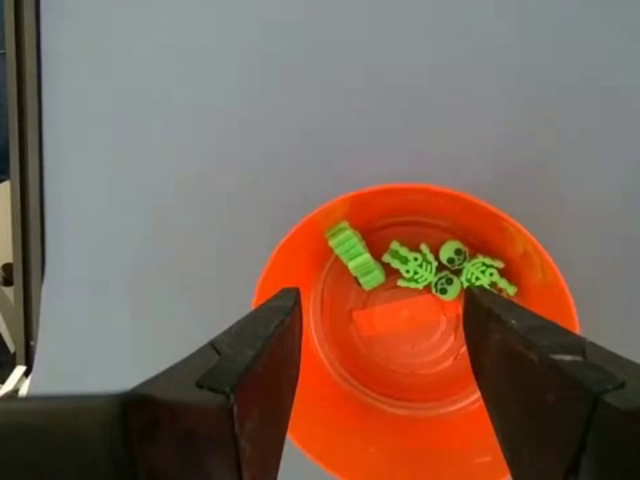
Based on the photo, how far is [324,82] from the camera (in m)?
0.20

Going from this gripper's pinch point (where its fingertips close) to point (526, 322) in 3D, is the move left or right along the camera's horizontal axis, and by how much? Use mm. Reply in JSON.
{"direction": "right", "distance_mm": 23}

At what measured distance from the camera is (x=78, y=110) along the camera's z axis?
23.2 cm

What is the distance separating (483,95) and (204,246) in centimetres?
14.7

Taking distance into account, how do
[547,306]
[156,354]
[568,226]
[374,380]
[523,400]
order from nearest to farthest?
1. [523,400]
2. [547,306]
3. [568,226]
4. [374,380]
5. [156,354]

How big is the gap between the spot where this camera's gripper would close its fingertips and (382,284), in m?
0.09

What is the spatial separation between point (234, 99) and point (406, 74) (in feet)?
0.27

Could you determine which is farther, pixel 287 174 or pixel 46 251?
pixel 46 251

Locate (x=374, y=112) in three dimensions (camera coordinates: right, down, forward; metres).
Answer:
(0.024, -0.056, 0.191)

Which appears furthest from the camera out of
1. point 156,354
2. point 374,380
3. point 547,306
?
point 156,354

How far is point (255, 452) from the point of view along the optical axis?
0.224 feet

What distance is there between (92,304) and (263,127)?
0.14 m

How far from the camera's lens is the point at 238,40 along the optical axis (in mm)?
204

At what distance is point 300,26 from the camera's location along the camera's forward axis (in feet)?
0.64

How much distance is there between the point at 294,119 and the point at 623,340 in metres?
0.17

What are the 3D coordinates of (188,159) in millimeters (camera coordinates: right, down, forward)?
(-65, -40, 217)

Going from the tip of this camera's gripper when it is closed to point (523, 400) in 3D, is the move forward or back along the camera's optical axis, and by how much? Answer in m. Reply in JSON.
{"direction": "back", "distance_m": 0.032}

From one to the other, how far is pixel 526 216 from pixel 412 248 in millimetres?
49

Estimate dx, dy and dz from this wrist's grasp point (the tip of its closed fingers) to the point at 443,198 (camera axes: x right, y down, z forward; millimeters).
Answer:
(27, -33, 42)

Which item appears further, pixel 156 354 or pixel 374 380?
pixel 156 354

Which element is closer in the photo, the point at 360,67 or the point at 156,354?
the point at 360,67

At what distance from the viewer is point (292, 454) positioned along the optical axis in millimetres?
221

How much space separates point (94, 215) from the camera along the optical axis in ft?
0.77

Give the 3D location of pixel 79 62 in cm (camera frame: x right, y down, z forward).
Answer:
(-12.5, -9.2, 22.9)

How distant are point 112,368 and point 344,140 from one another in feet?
0.57

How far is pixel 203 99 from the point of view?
0.695ft

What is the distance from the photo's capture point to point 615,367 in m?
0.06
